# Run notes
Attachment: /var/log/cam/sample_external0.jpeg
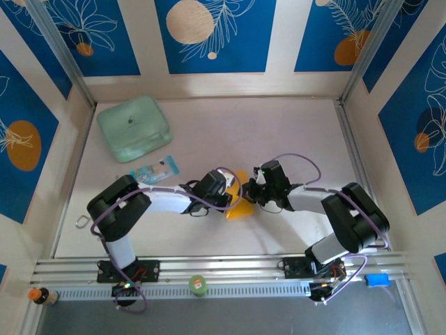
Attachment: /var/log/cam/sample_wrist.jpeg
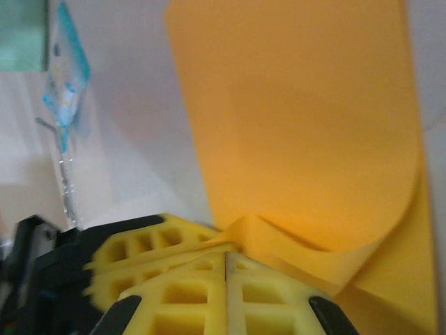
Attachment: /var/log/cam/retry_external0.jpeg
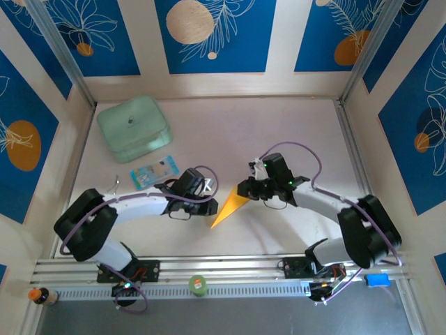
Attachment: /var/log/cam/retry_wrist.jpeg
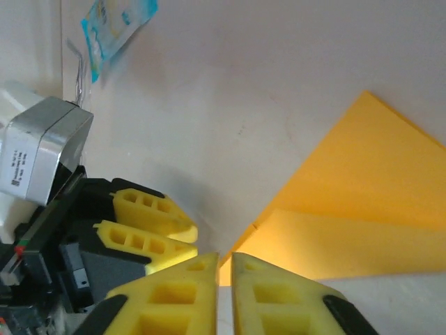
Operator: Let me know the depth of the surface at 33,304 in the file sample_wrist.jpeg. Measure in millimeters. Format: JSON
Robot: {"result_mm": 107}
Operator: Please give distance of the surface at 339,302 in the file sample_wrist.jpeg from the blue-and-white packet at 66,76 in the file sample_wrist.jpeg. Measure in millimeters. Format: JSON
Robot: {"result_mm": 326}
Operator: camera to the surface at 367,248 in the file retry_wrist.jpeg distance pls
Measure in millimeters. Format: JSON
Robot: {"result_mm": 132}
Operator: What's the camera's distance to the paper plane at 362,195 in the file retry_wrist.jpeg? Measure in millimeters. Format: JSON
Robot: {"result_mm": 132}
